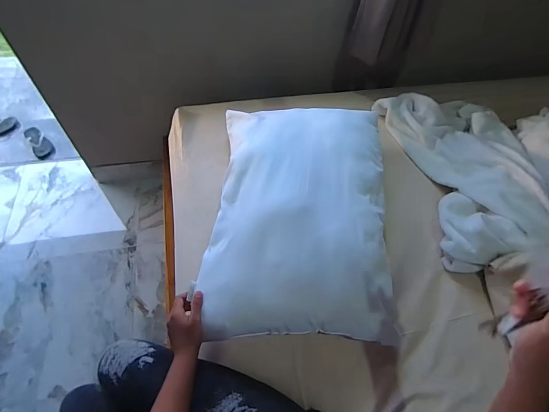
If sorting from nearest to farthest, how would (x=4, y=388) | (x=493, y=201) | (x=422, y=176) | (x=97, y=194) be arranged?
(x=493, y=201) → (x=422, y=176) → (x=4, y=388) → (x=97, y=194)

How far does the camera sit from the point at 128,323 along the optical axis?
3.671 feet

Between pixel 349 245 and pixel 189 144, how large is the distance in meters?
0.54

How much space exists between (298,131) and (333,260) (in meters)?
0.33

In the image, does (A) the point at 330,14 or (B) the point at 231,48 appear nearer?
(A) the point at 330,14

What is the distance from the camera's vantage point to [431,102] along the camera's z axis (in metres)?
0.93

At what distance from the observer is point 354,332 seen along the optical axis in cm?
58.7

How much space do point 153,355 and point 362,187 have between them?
1.680 ft

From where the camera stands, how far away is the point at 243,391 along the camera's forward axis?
0.61 metres

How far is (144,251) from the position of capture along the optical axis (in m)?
1.29

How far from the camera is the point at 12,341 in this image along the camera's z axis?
109.4cm

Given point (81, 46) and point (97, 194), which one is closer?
point (81, 46)

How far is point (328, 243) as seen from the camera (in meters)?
0.59

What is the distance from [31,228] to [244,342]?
1.14 meters

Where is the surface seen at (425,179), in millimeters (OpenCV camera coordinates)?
(391, -68, 841)

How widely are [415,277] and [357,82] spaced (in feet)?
2.81

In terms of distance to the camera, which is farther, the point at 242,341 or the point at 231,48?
the point at 231,48

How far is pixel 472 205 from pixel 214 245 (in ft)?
1.94

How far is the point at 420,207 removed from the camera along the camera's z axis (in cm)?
79.9

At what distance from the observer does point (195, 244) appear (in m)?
0.79

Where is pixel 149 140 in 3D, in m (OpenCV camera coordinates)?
(-0.518, -0.268, 1.401)

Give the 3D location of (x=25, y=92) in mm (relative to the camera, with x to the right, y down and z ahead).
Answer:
(-1290, -583, 1789)

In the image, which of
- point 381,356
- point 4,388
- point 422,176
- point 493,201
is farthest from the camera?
point 4,388
